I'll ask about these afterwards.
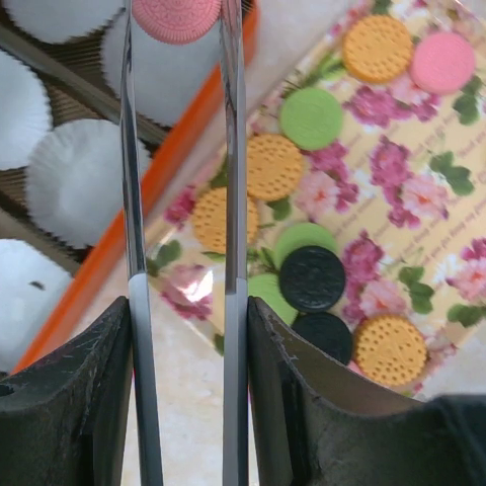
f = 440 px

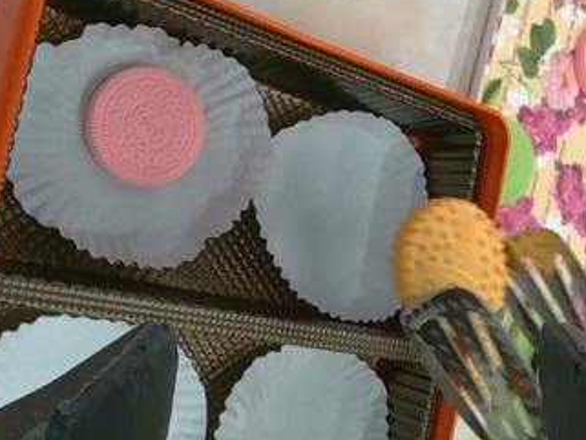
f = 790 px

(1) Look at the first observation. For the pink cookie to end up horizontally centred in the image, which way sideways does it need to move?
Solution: left
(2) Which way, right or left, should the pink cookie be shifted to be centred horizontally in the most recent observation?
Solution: right
